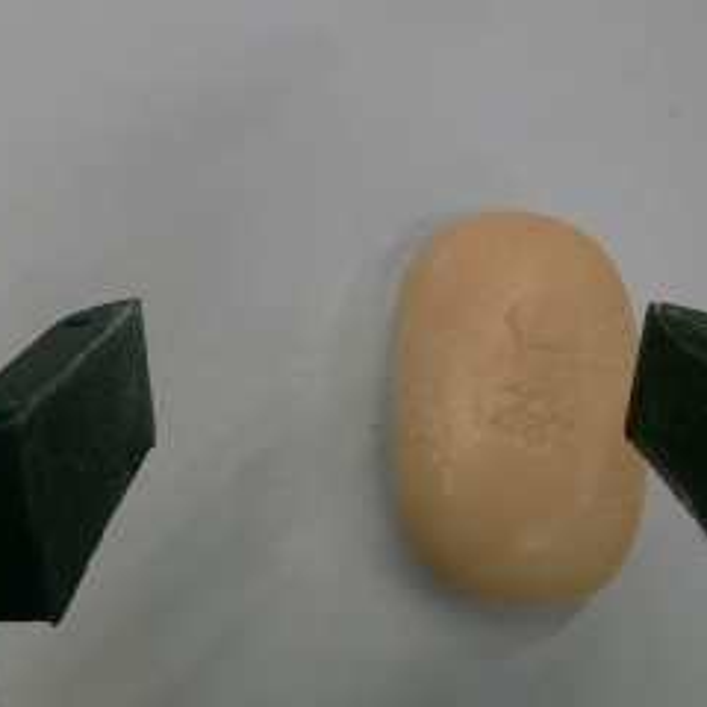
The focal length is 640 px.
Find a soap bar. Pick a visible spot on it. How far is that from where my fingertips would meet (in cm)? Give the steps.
Where the fingertips would meet: pixel (379, 326), depth ≈ 10.8 cm
Soap bar: pixel (514, 402), depth ≈ 13.7 cm
Ahead = object depth − fingertip depth = 13.7 − 10.8 = 2.9 cm
Right of the fingertips ≈ 3.0 cm
Down from the fingertips ≈ 1.5 cm
Straight-line distance = √(ahead² + right² + down²) = √(2.9² + 3.0² + 1.5²) = 4.4 cm
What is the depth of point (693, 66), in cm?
19.7
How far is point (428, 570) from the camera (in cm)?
14.0
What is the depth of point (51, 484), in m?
0.073
